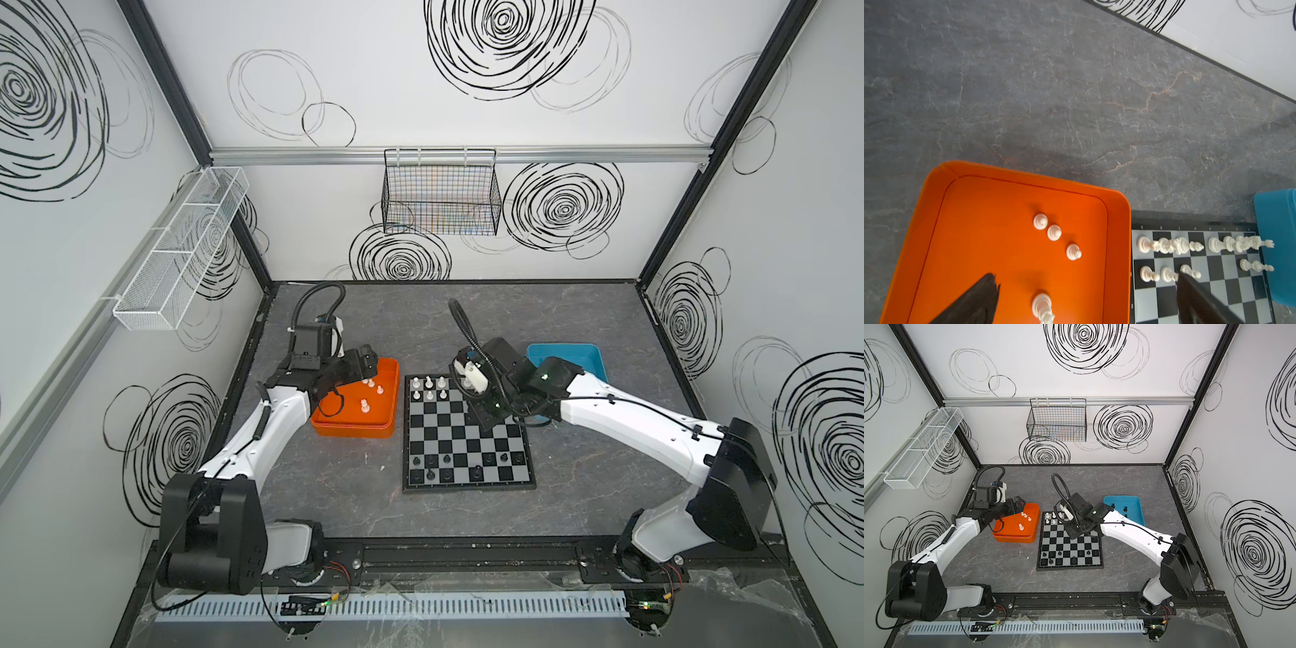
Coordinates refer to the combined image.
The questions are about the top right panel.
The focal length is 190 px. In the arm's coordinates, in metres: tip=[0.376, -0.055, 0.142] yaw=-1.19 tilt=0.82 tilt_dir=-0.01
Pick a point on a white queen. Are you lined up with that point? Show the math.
White queen: at (1043, 308)
Where the gripper would land if lowered straight down: (1040, 255)
Offset right in the picture ≈ 0.000 m
Offset up in the picture ≈ -0.040 m
Picture right, in the arm's axes = (cos(yaw), sin(yaw)) = (cos(-1.19), sin(-1.19)) = (0.372, -0.928)
Picture up, in the arm's axes = (-sin(yaw), cos(yaw)) = (0.928, 0.372)
Move = offset right × picture right + offset up × picture up = 0.000 × (0.372, -0.928) + (-0.040) × (0.928, 0.372) = (-0.037, -0.015) m
Target = tip + move = (0.376, -0.055) + (-0.037, -0.015) = (0.339, -0.070) m
Distance to move = √((-0.037)² + (-0.015)²) = 0.040 m
Lined up (within 0.02 m)? 0.040 ≥ 0.02, so no
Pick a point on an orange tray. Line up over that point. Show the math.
Orange tray: at (1118, 265)
Where the gripper would land if lowered straight down: (1040, 255)
Offset right in the picture ≈ 0.077 m
Offset up in the picture ≈ -0.010 m
Picture right, in the arm's axes = (cos(yaw), sin(yaw)) = (cos(-1.19), sin(-1.19)) = (0.372, -0.928)
Picture up, in the arm's axes = (-sin(yaw), cos(yaw)) = (0.928, 0.372)
Move = offset right × picture right + offset up × picture up = 0.077 × (0.372, -0.928) + (-0.010) × (0.928, 0.372) = (0.019, -0.075) m
Target = tip + move = (0.376, -0.055) + (0.019, -0.075) = (0.395, -0.130) m
Distance to move = √(0.019² + (-0.075)²) = 0.077 m
Lined up before the move (within 0.02 m)? 0.077 ≥ 0.02, so no
